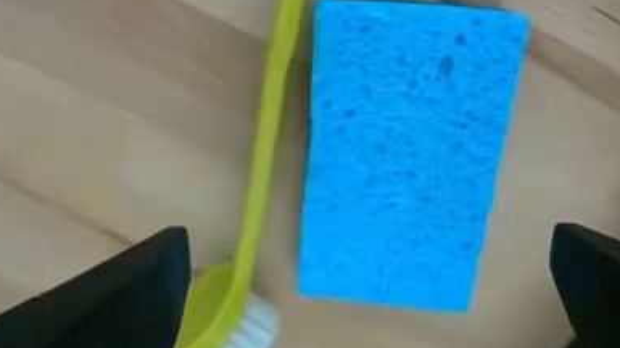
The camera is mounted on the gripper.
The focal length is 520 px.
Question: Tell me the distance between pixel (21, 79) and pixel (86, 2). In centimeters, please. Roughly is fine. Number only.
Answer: 4

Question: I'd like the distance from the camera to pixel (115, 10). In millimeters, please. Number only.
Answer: 168

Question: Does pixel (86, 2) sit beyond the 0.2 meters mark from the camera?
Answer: No

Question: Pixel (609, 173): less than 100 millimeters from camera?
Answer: No

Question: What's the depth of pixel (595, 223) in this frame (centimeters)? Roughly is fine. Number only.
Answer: 18

